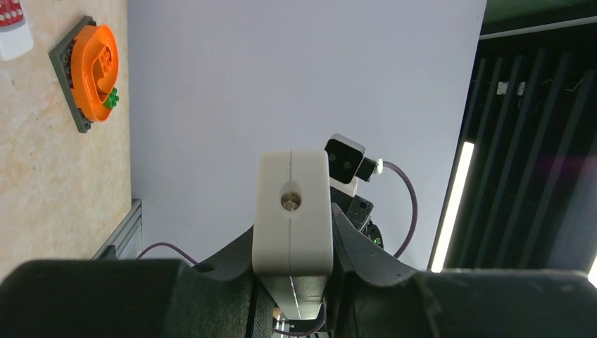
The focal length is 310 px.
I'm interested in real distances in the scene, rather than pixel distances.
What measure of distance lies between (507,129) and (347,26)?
1.935 meters

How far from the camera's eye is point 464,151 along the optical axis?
8.143 ft

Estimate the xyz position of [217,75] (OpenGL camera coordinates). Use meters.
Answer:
(-0.214, 0.234, -0.759)

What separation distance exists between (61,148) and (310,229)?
48.4 centimetres

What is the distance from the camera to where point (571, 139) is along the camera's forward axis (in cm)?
173.1

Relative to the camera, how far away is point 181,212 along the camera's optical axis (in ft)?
2.750

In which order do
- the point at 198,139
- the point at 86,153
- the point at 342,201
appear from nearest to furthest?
the point at 342,201
the point at 86,153
the point at 198,139

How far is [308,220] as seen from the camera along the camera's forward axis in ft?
0.250

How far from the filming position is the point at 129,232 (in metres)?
0.725

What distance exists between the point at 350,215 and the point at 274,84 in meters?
0.583

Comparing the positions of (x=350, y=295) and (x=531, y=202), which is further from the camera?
(x=531, y=202)

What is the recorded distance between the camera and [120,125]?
64.1 cm

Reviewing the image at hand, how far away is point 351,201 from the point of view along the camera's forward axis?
0.296 meters

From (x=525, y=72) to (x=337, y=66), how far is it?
197.3 cm

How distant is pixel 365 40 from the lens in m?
0.811

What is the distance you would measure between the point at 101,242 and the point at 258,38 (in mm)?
570

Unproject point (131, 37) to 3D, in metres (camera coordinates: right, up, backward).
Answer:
(-0.397, 0.303, -0.695)

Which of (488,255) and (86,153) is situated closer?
(86,153)

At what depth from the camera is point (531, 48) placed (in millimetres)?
2071

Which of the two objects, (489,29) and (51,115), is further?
(489,29)

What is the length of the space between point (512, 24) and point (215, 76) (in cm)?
231.5

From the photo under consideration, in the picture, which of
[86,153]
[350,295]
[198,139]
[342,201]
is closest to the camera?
[350,295]

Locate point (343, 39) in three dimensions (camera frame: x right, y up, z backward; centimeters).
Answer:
(10.6, 34.1, -79.9)
